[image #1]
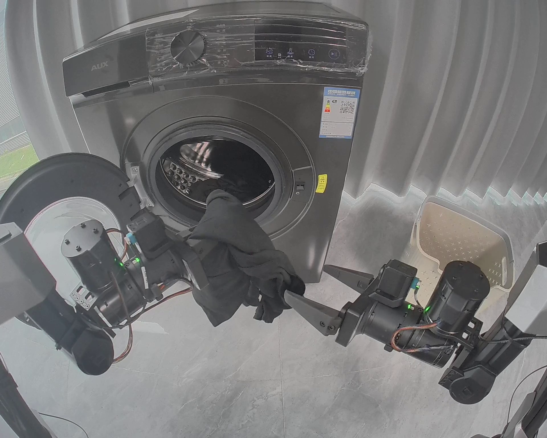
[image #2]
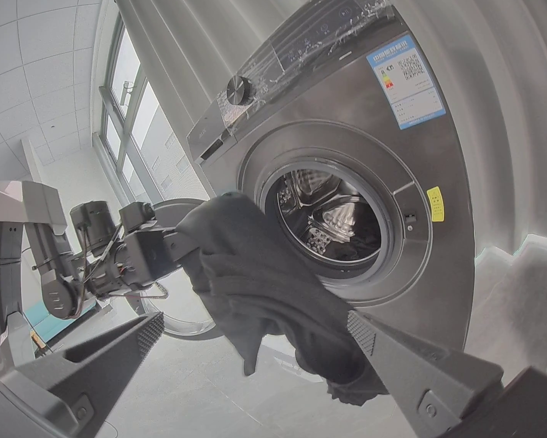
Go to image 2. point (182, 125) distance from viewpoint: 108.5 cm
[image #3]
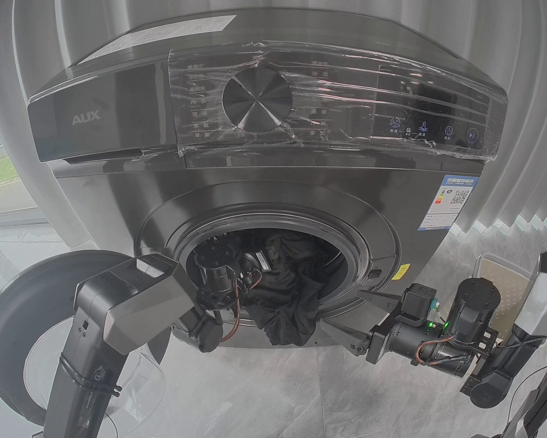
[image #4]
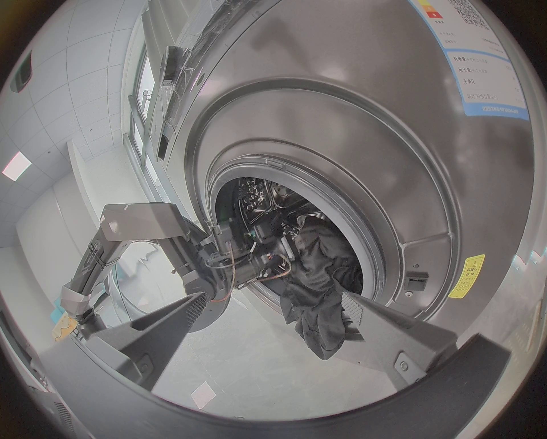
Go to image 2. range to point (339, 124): 28.5 cm
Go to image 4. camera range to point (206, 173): 22.4 cm
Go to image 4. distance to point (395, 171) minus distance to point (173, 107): -8.1 cm
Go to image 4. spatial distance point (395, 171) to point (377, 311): 8.4 cm
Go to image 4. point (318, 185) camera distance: 11.6 cm
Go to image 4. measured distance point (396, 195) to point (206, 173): 24.9 cm
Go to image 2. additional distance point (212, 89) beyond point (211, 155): 34.1 cm
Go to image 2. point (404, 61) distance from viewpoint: 18.3 cm
